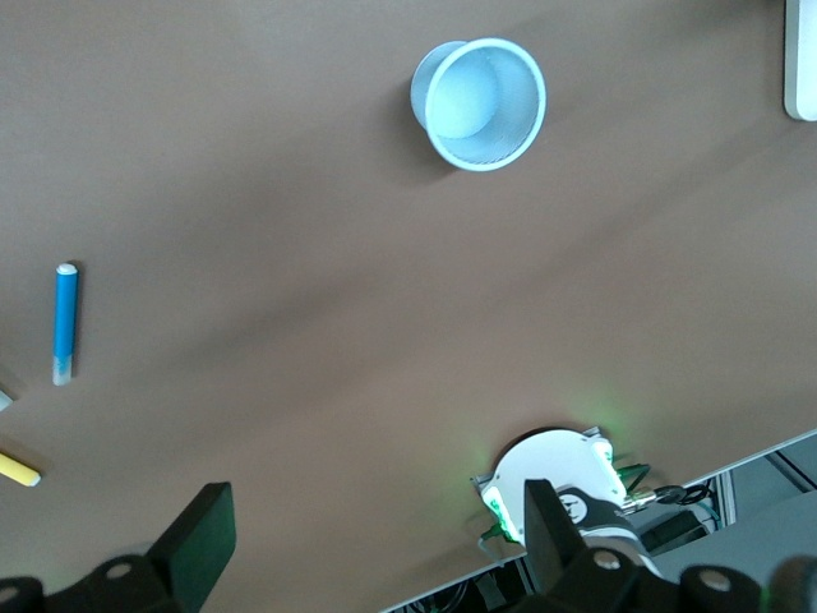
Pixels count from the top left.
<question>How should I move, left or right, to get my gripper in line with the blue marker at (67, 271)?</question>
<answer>left</answer>
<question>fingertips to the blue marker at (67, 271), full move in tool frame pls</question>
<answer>11.8in left, 2.4in up, 11.5in forward</answer>
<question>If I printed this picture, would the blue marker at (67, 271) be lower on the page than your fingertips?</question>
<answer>nope</answer>
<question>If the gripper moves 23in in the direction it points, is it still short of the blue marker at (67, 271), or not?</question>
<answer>nope</answer>
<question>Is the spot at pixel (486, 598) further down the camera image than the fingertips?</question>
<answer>yep</answer>
